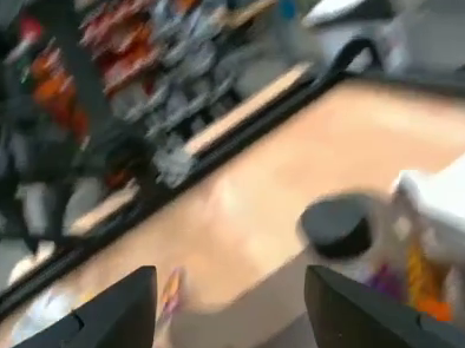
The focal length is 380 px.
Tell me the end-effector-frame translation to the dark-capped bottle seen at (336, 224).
right: 0.079 m; down: 0.034 m; forward: 0.125 m
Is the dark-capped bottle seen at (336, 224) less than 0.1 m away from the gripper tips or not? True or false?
false
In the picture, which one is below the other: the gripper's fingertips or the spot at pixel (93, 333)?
the spot at pixel (93, 333)
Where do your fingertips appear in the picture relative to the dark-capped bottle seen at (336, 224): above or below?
below
